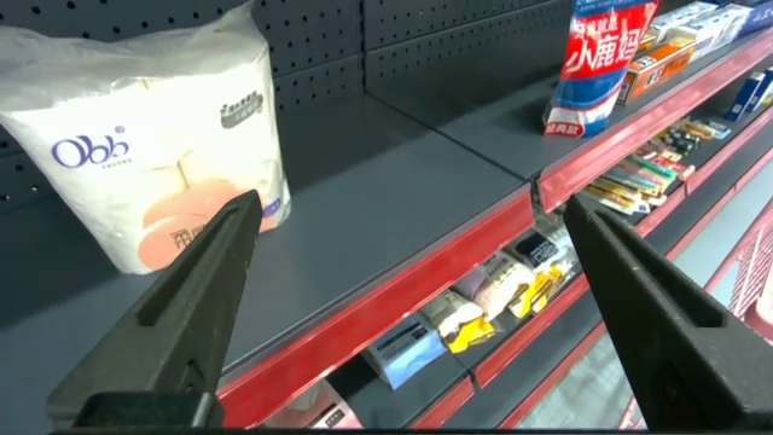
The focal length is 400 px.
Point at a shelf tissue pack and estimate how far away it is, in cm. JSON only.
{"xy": [138, 115], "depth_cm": 25.8}
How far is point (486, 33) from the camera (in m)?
0.710
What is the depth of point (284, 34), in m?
0.488
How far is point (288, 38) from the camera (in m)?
0.494
